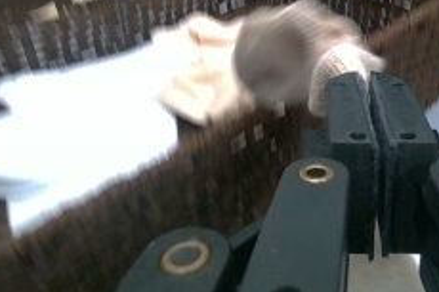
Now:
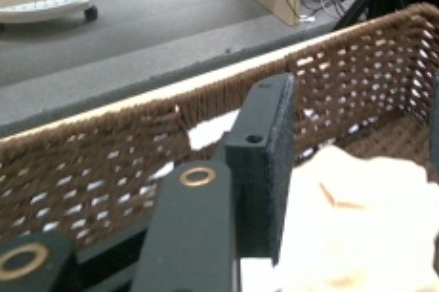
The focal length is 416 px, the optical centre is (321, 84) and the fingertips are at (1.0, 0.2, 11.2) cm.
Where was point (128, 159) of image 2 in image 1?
out of view
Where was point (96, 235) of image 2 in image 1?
out of view
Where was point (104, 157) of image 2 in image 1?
out of view
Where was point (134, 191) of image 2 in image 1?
[20, 23]
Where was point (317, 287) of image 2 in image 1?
[182, 79]
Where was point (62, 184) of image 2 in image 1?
out of view
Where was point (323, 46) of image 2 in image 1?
out of view
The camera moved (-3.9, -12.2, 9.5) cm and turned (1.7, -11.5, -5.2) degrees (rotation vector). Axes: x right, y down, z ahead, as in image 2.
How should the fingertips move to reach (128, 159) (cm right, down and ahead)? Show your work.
In image 1: out of view, so can't triangulate
Depth by eye ≈ 25.5 cm
Right of the camera = (x − centre x) × depth ÷ focal length = (128 − 321) × 25.5 ÷ 416 = -11.8 cm
Down from the camera = (y − centre y) × depth ÷ focal length = (159 − 84) × 25.5 ÷ 416 = 4.6 cm
Offset = (right, down, depth) − fingertips = (-11.8, 4.6, 25.5) − (1.0, 0.2, 11.2) = (-12.8, 4.4, 14.3) cm
Would the fingertips close on that exact spot? no
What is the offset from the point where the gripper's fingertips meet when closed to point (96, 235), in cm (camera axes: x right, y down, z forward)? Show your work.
In image 1: out of view, so can't triangulate
Depth by eye ≈ 26.5 cm
Right of the camera ≈ -14.5 cm
Down from the camera ≈ 9.8 cm
Offset = (right, down, depth) − fingertips = (-14.5, 9.8, 26.5) − (1.0, 0.2, 11.2) = (-15.5, 9.6, 15.3) cm
Would the fingertips close on that exact spot? no
